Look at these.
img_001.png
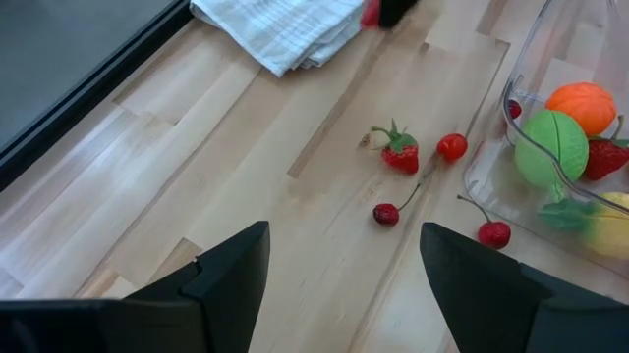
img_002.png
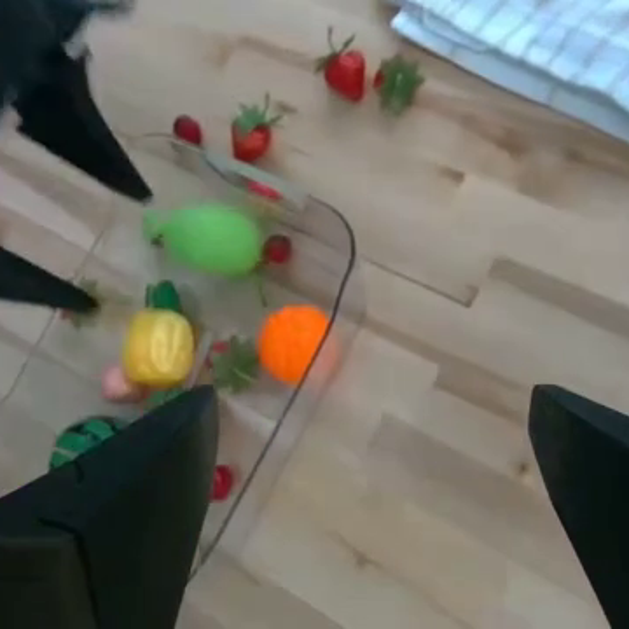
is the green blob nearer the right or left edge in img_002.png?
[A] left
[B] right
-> A
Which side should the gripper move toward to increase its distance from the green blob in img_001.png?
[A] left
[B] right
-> A
